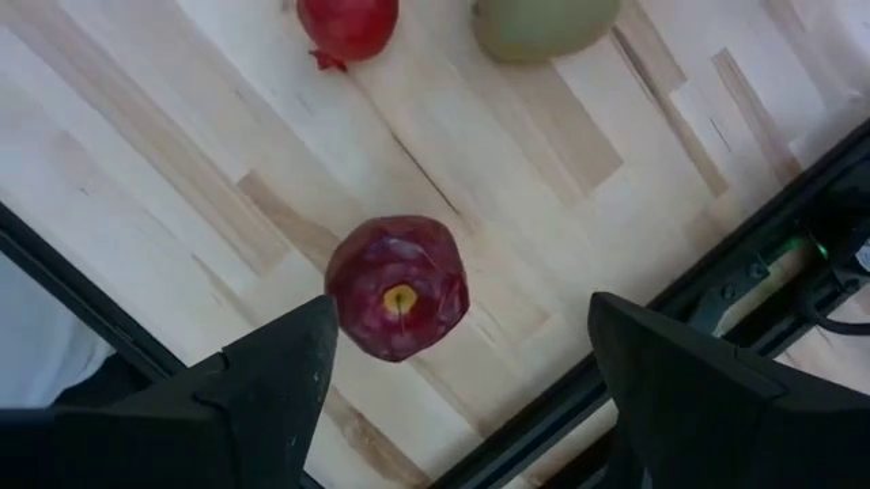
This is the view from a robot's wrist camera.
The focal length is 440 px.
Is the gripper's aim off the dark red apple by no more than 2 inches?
yes

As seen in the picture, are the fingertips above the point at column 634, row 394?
Yes.

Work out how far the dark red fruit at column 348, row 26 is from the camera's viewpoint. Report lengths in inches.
It's 7.7 inches away.

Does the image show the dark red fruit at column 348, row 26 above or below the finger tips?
In the image, the dark red fruit at column 348, row 26 is above the finger tips.

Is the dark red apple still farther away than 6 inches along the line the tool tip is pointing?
no

